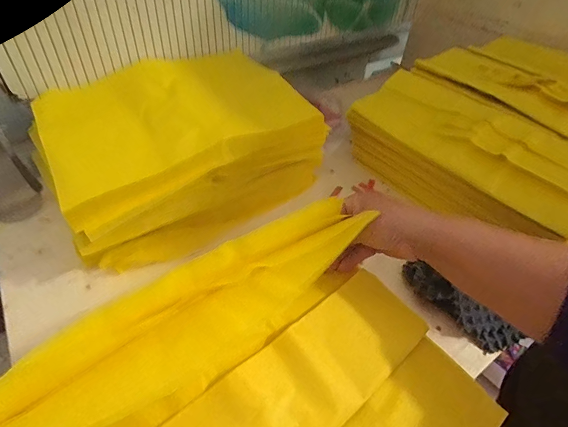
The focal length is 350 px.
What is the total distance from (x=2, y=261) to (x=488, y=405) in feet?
1.979

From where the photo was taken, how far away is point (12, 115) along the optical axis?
0.601 m

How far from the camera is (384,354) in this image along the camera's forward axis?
32.0cm

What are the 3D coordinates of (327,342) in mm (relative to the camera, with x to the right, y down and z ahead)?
(40, 117, 319)

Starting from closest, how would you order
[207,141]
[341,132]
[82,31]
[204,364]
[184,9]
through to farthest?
1. [204,364]
2. [207,141]
3. [82,31]
4. [184,9]
5. [341,132]

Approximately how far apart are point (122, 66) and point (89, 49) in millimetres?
51

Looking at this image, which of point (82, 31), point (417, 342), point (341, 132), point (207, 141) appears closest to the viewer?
point (417, 342)

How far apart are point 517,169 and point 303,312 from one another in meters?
0.321

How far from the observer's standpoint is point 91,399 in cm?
23.5

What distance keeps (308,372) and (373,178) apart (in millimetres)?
417

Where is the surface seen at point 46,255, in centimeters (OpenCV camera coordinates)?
(-33.4, 5.9, 49.5)

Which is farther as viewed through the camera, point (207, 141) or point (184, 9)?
point (184, 9)

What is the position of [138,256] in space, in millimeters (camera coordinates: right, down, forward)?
(-202, 59, 488)

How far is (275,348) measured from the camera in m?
0.307

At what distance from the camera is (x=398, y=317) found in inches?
13.64

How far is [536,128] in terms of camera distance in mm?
483

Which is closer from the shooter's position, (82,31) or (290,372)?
(290,372)

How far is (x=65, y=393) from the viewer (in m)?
0.250

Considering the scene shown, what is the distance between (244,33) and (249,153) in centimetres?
33.8

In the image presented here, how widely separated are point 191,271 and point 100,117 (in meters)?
0.306

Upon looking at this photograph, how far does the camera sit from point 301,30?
29.54 inches

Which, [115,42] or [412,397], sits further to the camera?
[115,42]

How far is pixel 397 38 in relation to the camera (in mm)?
984
